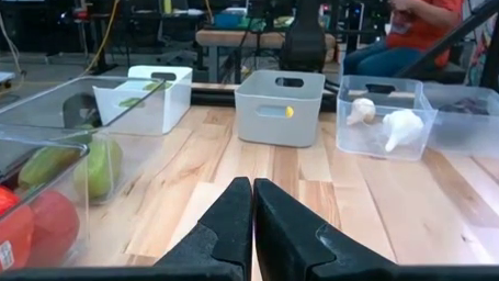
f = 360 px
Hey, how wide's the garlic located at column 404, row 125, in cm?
5.2 cm
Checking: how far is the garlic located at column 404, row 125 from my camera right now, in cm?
50.5 cm
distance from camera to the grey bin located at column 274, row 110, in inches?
21.2 in
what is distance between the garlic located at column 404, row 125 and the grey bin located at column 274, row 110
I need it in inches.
7.3 in
